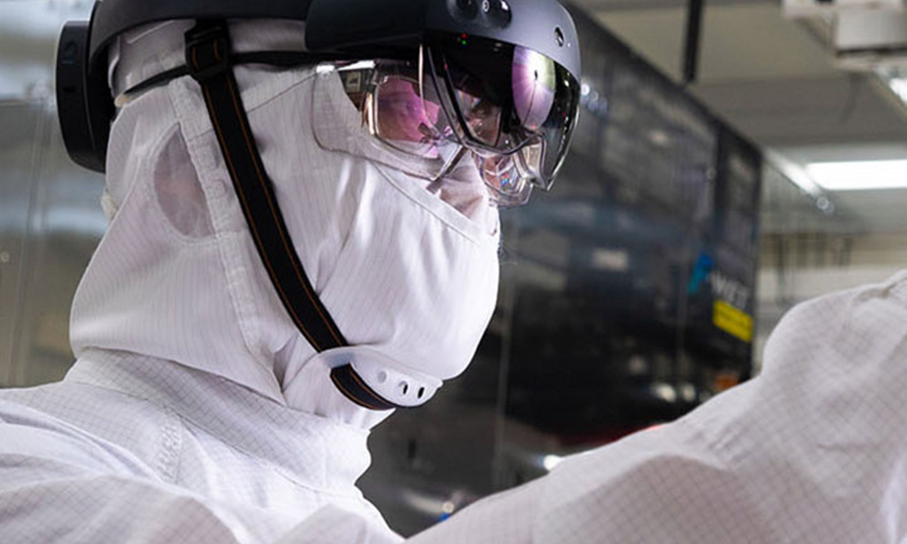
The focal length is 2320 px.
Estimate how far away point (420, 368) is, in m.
1.323
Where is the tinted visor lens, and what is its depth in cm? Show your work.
Location: (507, 99)
Edges: (429, 38), (567, 147)
Span in pixels = √((567 − 429)² + (147 − 38)²) = 176 px
Physical span ≈ 9.8 cm
Depth = focal length × physical span / span in pixels = 2320 × 9.8 / 176 = 129.2 cm
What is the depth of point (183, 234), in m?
1.281
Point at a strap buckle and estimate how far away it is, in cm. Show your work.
Location: (207, 50)
Edges: (203, 81), (212, 21)
Span in pixels = √((212 − 203)² + (81 − 21)²) = 61 px
Physical span ≈ 3.4 cm
Depth = focal length × physical span / span in pixels = 2320 × 3.4 / 61 = 129.3 cm
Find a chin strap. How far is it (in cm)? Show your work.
Location: (265, 205)
Edges: (192, 28), (363, 406)
Span in pixels = √((363 − 192)² + (406 − 28)²) = 415 px
Physical span ≈ 22.8 cm
Depth = focal length × physical span / span in pixels = 2320 × 22.8 / 415 = 127.5 cm
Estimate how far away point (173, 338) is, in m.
1.248
